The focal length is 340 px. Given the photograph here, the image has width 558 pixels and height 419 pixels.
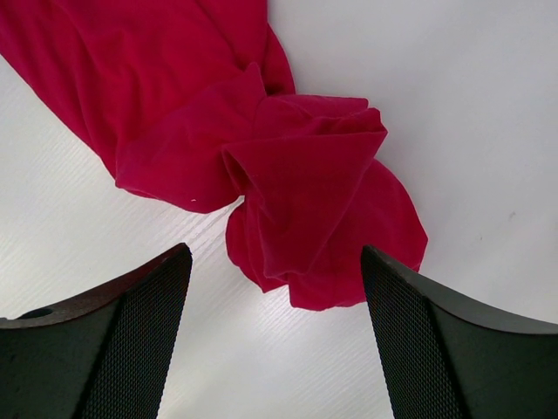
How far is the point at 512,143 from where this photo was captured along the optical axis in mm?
251

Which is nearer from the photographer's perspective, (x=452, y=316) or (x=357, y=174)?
(x=452, y=316)

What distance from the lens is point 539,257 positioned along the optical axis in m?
0.262

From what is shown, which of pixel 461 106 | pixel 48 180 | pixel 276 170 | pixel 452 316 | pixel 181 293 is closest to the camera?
pixel 452 316

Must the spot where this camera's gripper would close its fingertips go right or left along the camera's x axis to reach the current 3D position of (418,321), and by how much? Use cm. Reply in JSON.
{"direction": "right", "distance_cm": 3.9}

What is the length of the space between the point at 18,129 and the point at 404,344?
316mm

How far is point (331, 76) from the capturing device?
0.824 ft

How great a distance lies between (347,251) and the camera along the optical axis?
0.203 metres

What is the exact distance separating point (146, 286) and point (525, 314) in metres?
0.295

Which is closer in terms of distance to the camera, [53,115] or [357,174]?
[357,174]

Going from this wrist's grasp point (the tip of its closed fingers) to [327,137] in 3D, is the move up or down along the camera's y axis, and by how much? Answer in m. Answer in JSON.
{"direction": "up", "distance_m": 0.053}

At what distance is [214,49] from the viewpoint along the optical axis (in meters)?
0.247

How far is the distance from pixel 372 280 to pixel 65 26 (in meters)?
0.282

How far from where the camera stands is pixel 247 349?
287 mm

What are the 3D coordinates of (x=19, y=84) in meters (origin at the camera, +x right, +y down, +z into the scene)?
(-0.204, -0.098, 0.264)

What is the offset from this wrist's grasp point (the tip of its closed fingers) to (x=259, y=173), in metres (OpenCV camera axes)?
(-0.007, -0.035, 0.010)

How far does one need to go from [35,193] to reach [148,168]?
0.509 feet

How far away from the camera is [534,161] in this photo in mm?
252

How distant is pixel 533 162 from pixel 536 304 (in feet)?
0.366

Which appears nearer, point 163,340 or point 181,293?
point 163,340

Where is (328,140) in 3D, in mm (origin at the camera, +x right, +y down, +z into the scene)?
(24, -34, 168)

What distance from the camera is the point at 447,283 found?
269 millimetres

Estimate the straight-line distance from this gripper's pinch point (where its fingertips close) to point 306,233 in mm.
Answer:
28

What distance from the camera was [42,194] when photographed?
276mm

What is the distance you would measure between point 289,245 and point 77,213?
201mm

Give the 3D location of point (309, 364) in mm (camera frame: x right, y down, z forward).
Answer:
(25, 130, 286)

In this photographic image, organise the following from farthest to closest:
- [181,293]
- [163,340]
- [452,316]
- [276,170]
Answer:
[276,170] > [181,293] > [163,340] > [452,316]
